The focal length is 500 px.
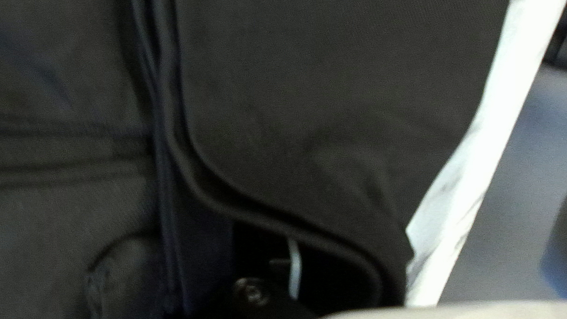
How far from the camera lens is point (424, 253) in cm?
38.5

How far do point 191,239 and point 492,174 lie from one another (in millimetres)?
400

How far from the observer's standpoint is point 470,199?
16.46 inches

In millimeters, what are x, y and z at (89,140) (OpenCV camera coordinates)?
(-44, -4, 108)

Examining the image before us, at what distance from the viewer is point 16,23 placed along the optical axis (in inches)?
3.41

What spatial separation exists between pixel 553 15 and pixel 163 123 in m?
0.342

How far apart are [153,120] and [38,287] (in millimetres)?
50

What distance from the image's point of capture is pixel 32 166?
9.9 cm

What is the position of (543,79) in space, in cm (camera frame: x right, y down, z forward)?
(19.7, -6.0, 42.2)

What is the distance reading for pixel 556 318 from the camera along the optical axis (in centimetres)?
8.4

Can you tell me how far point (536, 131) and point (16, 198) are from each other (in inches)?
16.92

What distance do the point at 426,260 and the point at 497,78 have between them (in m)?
0.144

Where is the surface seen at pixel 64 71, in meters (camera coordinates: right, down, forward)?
(-0.044, -0.018, 0.097)

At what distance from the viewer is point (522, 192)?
0.465m

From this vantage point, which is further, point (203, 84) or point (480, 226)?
point (480, 226)

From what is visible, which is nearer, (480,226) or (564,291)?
(564,291)

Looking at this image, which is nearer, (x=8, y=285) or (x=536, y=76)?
(x=8, y=285)

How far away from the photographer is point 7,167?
0.095 m

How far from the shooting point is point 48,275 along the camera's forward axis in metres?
0.113

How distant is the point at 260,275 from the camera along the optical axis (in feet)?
0.391

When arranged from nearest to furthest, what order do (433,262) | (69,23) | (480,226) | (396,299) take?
(69,23) → (396,299) → (433,262) → (480,226)

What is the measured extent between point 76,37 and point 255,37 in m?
0.051

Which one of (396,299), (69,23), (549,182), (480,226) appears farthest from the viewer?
(480,226)
